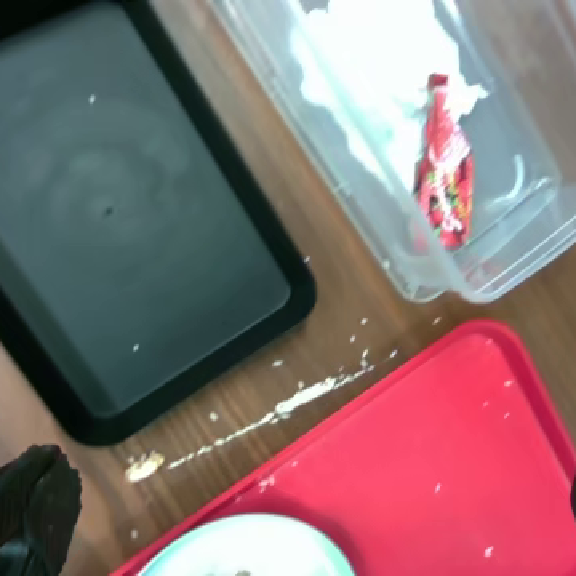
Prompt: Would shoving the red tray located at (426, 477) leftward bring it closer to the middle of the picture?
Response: Yes.

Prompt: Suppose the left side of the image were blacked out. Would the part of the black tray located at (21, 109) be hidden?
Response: Yes.

